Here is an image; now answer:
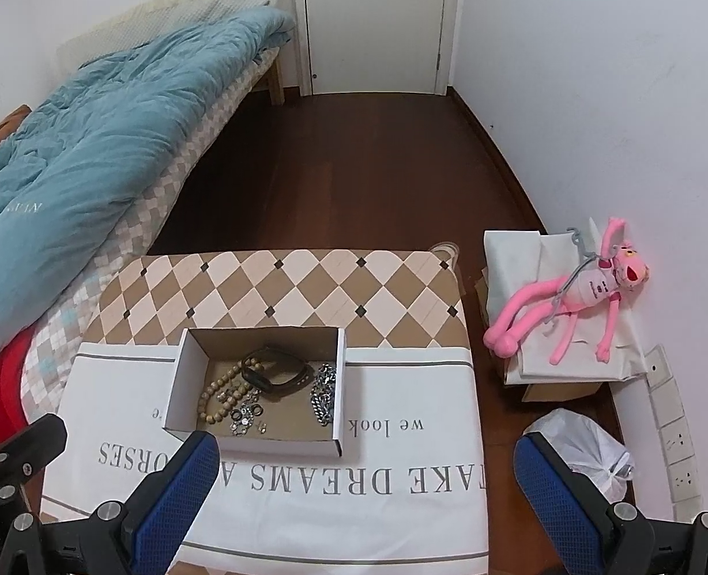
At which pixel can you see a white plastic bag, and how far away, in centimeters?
(588, 449), 57.8 centimeters

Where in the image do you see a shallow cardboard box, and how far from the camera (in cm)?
(179, 388), 33.3 cm

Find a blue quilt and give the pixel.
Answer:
[57,172]

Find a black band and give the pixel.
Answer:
[277,372]

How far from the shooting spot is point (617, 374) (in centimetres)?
63.7

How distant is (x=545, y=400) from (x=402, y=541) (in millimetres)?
598

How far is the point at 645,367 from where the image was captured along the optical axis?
585 millimetres

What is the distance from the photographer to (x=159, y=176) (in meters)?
0.710

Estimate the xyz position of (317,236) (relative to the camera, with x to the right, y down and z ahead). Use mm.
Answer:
(-122, -175, 1202)

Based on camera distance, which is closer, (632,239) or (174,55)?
(632,239)

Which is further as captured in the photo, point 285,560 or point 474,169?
point 474,169

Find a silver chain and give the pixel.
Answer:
[324,395]

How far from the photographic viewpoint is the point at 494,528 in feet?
2.028

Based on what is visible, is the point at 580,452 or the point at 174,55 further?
the point at 174,55

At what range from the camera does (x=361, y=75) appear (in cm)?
195.8

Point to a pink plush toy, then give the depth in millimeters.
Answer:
(582, 293), 698 millimeters

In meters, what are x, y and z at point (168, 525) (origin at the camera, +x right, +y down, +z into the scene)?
(-0.048, 0.058, 0.065)

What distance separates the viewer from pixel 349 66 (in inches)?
75.09

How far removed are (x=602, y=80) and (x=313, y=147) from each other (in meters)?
1.258

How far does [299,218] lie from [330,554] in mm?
1121

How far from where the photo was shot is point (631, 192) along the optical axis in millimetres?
628

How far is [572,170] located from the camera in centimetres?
88.0

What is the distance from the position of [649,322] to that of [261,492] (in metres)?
0.820
